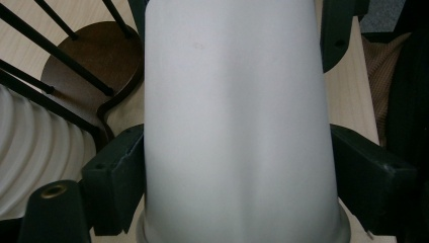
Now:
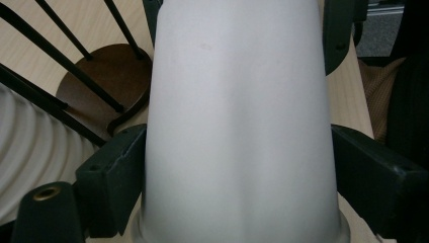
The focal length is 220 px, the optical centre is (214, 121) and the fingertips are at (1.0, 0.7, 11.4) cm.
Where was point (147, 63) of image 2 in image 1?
[136, 42]
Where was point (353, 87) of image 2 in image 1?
[355, 65]
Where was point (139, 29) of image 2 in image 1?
[126, 5]
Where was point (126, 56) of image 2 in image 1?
[114, 34]
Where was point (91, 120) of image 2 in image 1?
[79, 105]
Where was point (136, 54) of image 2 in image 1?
[124, 32]
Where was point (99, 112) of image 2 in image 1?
[88, 96]
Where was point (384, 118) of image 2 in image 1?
[386, 98]
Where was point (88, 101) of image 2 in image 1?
[75, 85]
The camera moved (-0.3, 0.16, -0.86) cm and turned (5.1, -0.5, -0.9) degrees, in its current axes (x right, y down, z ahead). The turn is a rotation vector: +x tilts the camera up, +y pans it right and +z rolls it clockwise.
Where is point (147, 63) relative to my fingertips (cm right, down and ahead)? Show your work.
Match in image 1: (136, 42)
Lens distortion: small
Corrected for the turn = (136, 42) rotated by (-5.1, 0.5, 0.9) degrees = (141, 63)
Parallax in x = 141 - 147 = -6 px, too small to triangulate
Depth by eye ≈ 23.1 cm
Right of the camera = (x - centre x) · depth / focal length = (147 - 214) · 23.1 / 220 = -7.0 cm
Down from the camera = (y - centre y) · depth / focal length = (63 - 121) · 23.1 / 220 = -6.1 cm
From the fingertips = (right, down, depth) - fingertips = (-7.0, -6.1, 23.1) - (1.0, 0.7, 11.4) = (-8.0, -6.8, 11.7) cm
Is that point where the fingertips would close? no
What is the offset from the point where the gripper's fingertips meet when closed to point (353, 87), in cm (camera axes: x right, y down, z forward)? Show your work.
Match in image 1: (355, 65)
Lens distortion: small
Corrected for the turn = (355, 65) rotated by (-5.1, 0.5, 0.9) degrees = (356, 87)
Parallax in x = 356 - 353 = 3 px, too small to triangulate
Depth by eye ≈ 19.0 cm
Right of the camera = (x - centre x) · depth / focal length = (353 - 214) · 19.0 / 220 = 12.0 cm
Down from the camera = (y - centre y) · depth / focal length = (87 - 121) · 19.0 / 220 = -2.9 cm
From the fingertips = (right, down, depth) - fingertips = (12.0, -2.9, 19.0) - (1.0, 0.7, 11.4) = (11.0, -3.6, 7.6) cm
Is that point where the fingertips would close? no
